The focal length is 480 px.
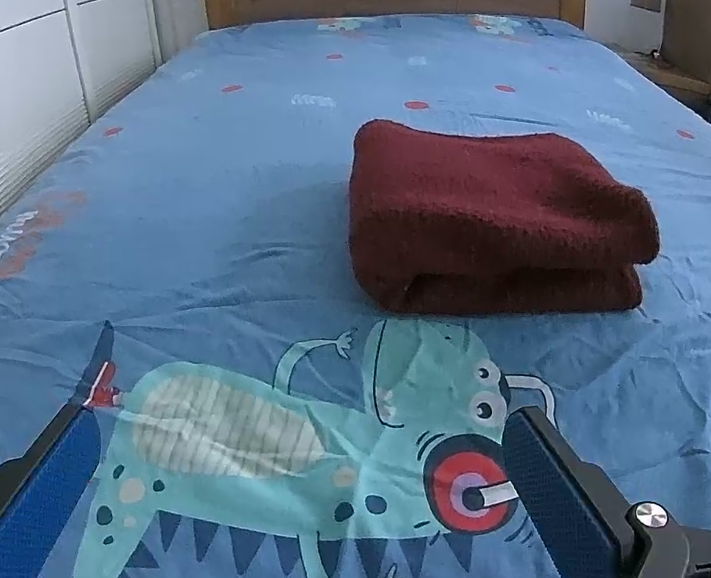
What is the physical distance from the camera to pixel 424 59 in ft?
3.326

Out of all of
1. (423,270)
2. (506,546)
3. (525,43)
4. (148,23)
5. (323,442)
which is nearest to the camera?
(506,546)

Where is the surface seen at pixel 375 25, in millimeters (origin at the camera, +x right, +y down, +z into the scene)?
(86, -863, 1417)

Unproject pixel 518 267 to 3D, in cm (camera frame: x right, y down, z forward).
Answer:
(11.9, -1.5, 33.6)

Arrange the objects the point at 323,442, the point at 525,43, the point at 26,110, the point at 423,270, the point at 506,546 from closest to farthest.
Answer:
the point at 506,546 < the point at 323,442 < the point at 423,270 < the point at 26,110 < the point at 525,43

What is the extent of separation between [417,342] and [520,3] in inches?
69.04

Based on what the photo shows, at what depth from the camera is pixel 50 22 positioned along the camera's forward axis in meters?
0.988

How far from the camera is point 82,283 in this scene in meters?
0.401

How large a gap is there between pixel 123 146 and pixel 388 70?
0.569 metres

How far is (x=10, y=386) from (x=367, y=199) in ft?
1.047

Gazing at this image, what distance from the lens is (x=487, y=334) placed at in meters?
0.341

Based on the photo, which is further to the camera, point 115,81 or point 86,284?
point 115,81

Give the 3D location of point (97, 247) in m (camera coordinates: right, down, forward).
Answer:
(-0.265, -0.041, 0.444)

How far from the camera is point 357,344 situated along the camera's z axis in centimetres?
34.0

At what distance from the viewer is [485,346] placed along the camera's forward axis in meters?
0.334

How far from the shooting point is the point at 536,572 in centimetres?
21.2

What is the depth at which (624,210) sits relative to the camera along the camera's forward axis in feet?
1.041

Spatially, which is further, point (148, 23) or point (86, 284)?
point (148, 23)

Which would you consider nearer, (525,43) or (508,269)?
(508,269)

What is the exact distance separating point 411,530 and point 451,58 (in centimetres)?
105.3

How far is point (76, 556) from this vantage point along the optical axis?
20.8 centimetres

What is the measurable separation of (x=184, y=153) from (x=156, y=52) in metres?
1.539

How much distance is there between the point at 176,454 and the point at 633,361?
325 millimetres
